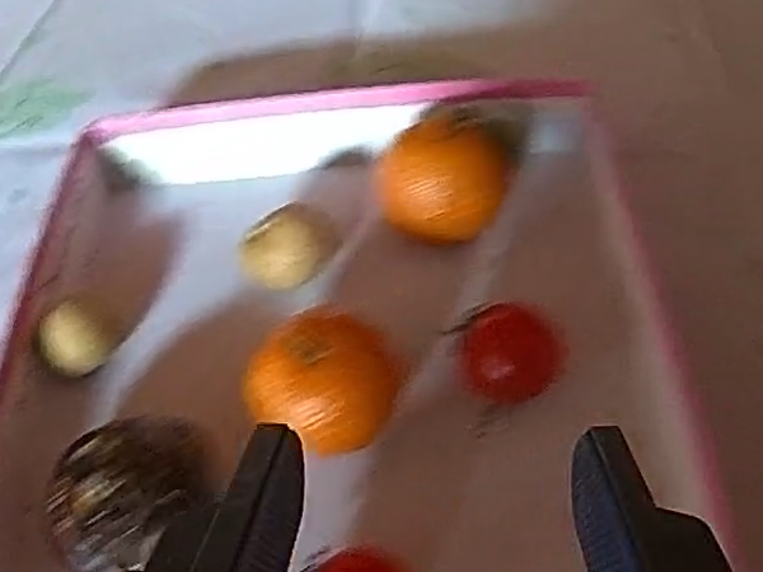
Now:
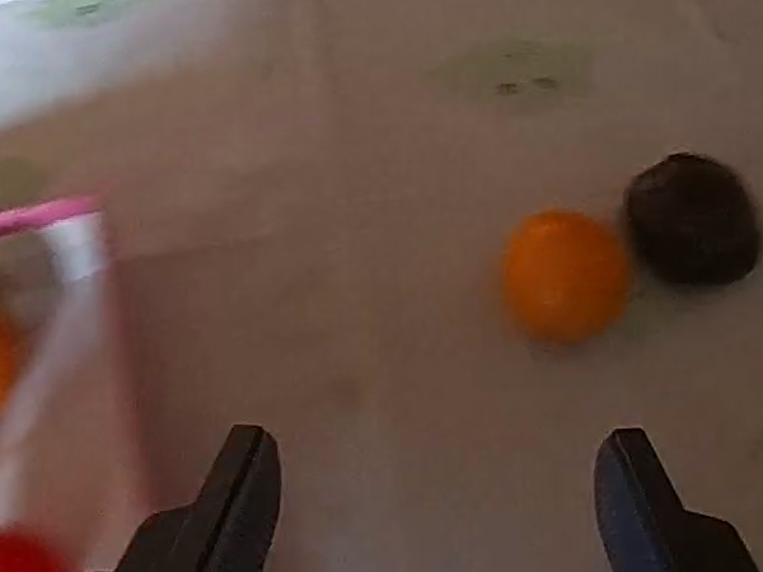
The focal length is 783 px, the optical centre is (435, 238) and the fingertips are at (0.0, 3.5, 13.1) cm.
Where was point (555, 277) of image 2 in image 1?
out of view
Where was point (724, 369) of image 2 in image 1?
out of view
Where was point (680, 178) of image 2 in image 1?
out of view
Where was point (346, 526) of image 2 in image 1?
out of view
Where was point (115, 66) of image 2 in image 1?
[538, 10]
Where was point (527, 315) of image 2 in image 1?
out of view
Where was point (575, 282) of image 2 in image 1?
out of view
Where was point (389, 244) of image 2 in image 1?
out of view
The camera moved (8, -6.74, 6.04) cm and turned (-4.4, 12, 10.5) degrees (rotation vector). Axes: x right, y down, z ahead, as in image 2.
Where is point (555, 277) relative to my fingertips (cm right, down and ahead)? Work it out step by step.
Match in image 1: out of view, so can't triangulate
Depth: about 21.0 cm
Right of the camera = (x - centre x) * depth / focal length = (555 - 435) * 21.0 / 783 = 3.2 cm
Down from the camera = (y - centre y) * depth / focal length = (277 - 238) * 21.0 / 783 = 1.0 cm
From the fingertips = (right, down, depth) - fingertips = (3.2, 1.0, 21.0) - (0.0, 3.5, 13.1) = (3.2, -2.5, 7.9) cm
If I closed now, would that point be between the fingertips? no
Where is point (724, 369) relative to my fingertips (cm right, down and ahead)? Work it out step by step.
Match in image 1: out of view, so can't triangulate
Depth: about 22.0 cm
Right of the camera: about 8.6 cm
Down from the camera: about 3.9 cm
From the fingertips = (right, down, depth) - fingertips = (8.6, 3.9, 22.0) - (0.0, 3.5, 13.1) = (8.6, 0.4, 8.9) cm
If I closed now, would that point be between the fingertips? no
